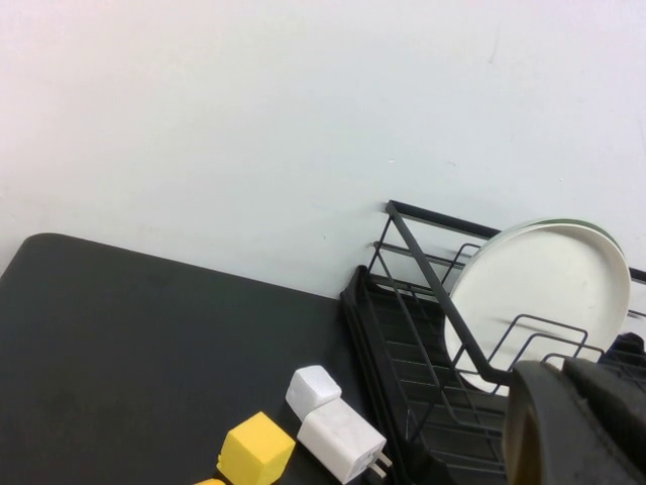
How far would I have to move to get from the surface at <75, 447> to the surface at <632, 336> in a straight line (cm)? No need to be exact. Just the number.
76
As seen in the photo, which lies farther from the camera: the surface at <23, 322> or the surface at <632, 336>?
surface at <632, 336>
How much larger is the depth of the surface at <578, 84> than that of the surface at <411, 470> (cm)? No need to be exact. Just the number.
18
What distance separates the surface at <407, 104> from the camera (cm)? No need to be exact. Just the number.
64
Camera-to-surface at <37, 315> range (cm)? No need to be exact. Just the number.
52
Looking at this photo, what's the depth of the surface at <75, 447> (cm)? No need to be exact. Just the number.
41
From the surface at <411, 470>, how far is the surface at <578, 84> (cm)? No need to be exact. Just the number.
45
